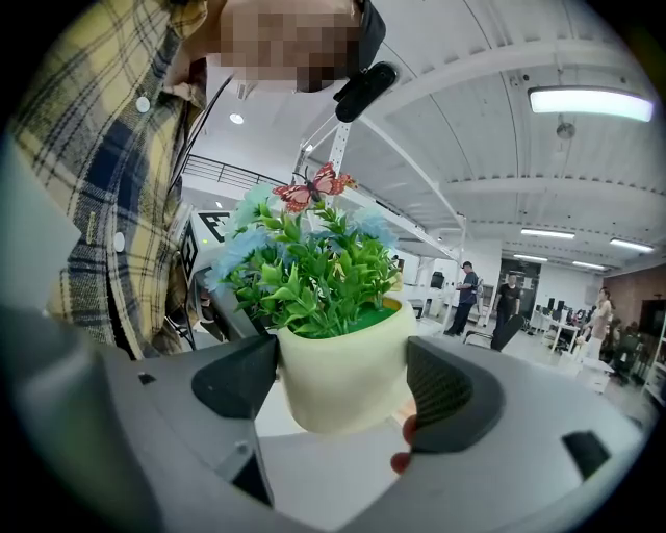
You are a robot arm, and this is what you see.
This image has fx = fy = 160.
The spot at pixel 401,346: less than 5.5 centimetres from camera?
No.
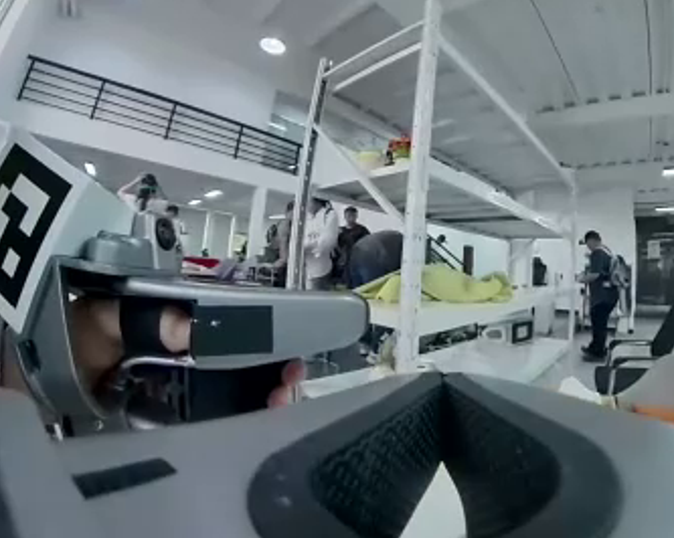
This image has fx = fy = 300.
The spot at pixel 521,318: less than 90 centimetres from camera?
No.
